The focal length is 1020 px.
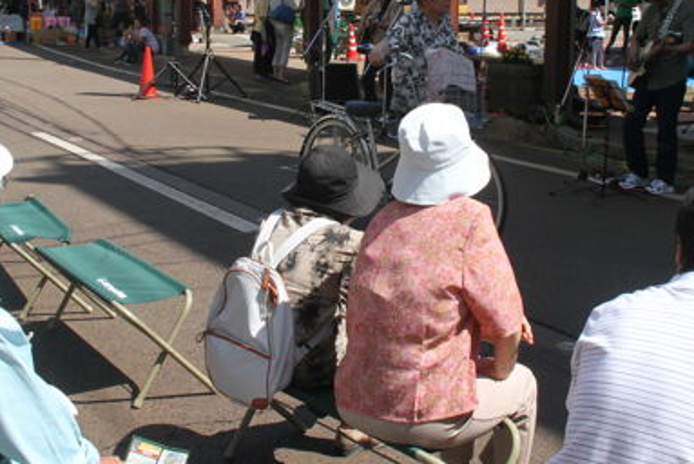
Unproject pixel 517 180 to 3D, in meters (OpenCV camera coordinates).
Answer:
(1.61, -0.49, 9.68)

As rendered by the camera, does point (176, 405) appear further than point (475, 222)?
Yes

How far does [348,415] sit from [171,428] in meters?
1.36

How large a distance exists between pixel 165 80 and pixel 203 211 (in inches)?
454

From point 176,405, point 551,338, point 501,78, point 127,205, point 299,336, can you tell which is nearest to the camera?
point 299,336

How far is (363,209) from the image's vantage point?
4.03 m

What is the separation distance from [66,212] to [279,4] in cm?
1251

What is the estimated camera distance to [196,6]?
27.7 m

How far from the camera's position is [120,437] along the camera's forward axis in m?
4.38

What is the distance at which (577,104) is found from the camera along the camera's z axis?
12.7 meters

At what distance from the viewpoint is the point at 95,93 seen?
17441mm

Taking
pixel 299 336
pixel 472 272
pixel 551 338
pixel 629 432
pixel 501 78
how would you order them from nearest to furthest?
pixel 629 432, pixel 472 272, pixel 299 336, pixel 551 338, pixel 501 78

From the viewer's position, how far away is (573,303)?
20.0ft

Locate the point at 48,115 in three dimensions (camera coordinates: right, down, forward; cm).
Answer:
(-426, -167, 1448)

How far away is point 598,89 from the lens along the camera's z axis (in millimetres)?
9592

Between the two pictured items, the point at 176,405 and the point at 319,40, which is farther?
the point at 319,40

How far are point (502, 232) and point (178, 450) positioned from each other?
398 cm

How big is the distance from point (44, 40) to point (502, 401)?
3099 cm

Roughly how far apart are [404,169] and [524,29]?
35650mm

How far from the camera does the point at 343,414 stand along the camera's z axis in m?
3.41

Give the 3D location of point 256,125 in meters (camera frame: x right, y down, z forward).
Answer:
(-1.20, -1.41, 13.51)

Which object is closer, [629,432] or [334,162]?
[629,432]

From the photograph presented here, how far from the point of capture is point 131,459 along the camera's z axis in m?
3.68
